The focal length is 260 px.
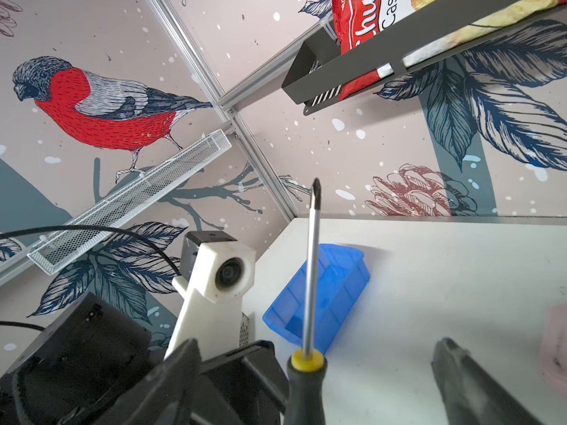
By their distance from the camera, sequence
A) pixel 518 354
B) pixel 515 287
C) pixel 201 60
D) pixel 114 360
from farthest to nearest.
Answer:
pixel 201 60 → pixel 515 287 → pixel 518 354 → pixel 114 360

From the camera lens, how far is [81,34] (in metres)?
0.649

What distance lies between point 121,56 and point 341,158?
595 mm

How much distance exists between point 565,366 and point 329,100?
1.377ft

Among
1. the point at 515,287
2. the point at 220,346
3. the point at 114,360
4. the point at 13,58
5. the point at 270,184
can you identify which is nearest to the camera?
the point at 220,346

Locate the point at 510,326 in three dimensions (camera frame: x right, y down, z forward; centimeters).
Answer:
(30.1, 14.1, 31.4)

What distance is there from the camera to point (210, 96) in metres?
0.810

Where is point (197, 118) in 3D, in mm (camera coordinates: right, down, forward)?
(-246, -259, 798)

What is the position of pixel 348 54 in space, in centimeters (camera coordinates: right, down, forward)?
(8.6, -19.3, 32.5)

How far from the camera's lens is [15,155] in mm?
604

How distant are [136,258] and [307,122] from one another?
54.0 cm

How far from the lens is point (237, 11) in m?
0.598

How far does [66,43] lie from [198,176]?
0.382m

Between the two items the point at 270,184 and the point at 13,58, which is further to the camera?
the point at 270,184

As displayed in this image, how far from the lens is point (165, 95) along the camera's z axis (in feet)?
2.457

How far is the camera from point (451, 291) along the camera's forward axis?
396 mm

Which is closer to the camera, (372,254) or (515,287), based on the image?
(515,287)

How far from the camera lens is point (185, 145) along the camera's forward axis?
78.1 centimetres

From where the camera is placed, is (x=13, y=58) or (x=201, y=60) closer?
(x=13, y=58)

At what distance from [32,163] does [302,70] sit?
0.590m

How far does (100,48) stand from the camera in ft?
2.193

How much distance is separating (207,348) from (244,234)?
2.360 feet

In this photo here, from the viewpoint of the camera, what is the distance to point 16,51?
595 mm
